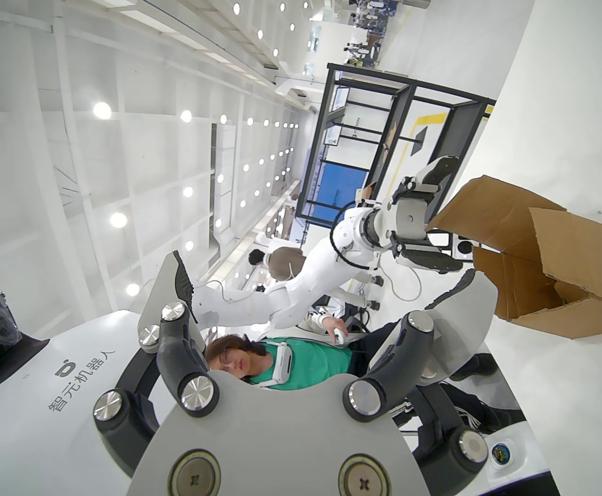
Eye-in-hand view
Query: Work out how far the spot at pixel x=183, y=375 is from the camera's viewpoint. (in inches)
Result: roughly 2.5in
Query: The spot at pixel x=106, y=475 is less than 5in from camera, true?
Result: no
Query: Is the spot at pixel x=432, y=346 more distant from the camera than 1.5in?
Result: yes
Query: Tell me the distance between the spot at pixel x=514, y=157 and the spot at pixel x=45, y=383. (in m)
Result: roughly 0.689m
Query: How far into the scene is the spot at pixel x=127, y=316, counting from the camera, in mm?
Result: roughly 351mm
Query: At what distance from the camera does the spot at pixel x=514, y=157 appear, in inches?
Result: roughly 12.7in
